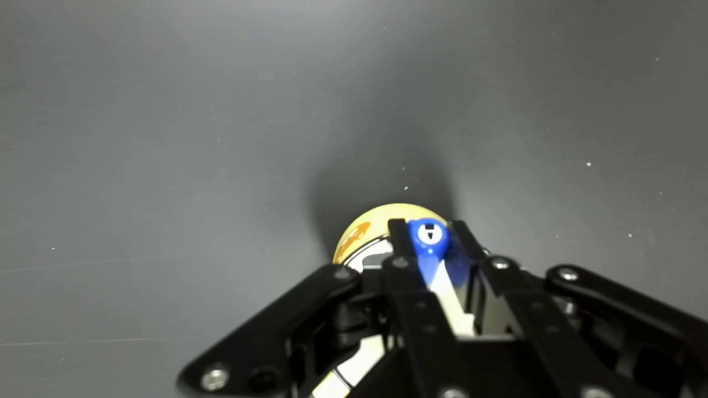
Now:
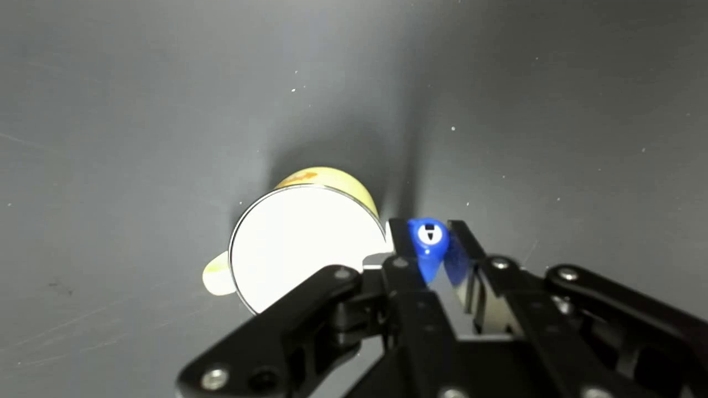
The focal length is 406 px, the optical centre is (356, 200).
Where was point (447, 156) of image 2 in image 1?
[592, 195]
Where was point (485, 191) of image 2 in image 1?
[646, 216]
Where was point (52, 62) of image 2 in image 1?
[157, 251]
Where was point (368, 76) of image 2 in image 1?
[481, 145]
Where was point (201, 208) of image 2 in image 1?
hidden
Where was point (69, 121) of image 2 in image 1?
[191, 302]
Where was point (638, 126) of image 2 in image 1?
out of view
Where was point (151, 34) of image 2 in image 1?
[247, 187]
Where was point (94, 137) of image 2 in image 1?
[219, 309]
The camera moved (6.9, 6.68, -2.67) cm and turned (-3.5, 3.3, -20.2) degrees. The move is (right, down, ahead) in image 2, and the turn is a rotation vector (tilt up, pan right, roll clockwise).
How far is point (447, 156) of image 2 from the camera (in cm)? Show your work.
Same point in image 1: (592, 195)
Lens distortion: small
With the camera's turn undone = (592, 195) rotated by (3.5, -3.3, 20.2) degrees = (553, 246)
Parallax in x = 553 - 447 = 106 px
Pixels from centre = 553 - 356 = 197 px
Depth = (focal length * move right - pixels from centre * move ahead) / parallax = (406 * 6.9 - 197 * (-2.67)) / 106 = (2801.4 - (-525.99)) / 106 = 3327.39 / 106 = 31.4 cm
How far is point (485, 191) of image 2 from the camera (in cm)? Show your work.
Same point in image 1: (646, 216)
Lens distortion: small
With the camera's turn undone = (646, 216) rotated by (3.5, -3.3, 20.2) degrees = (593, 282)
Parallax in x = 593 - 485 = 108 px
Pixels from centre = 593 - 356 = 237 px
Depth = (focal length * move right - pixels from centre * move ahead) / parallax = (406 * 6.9 - 237 * (-2.67)) / 108 = (2801.4 - (-632.79)) / 108 = 3434.19 / 108 = 31.8 cm
